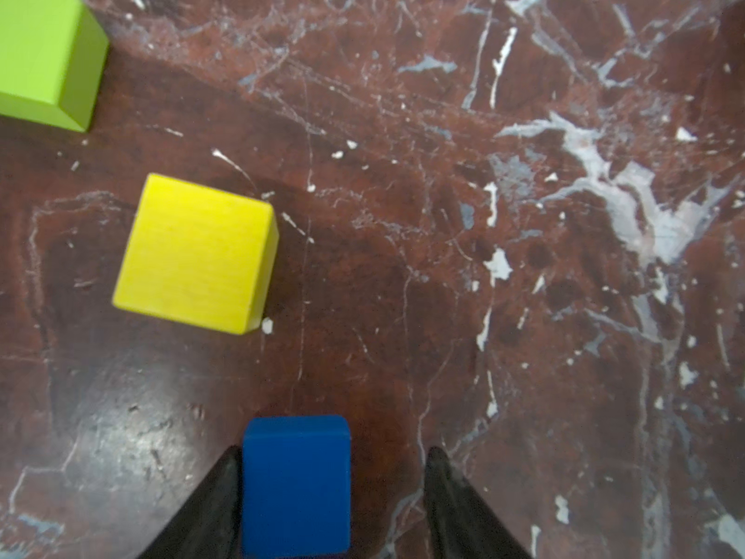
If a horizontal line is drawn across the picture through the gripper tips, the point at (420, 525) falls below it.
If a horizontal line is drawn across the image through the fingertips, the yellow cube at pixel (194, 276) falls above it.
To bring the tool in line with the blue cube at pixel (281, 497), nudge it left.
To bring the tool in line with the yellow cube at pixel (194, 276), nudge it left.
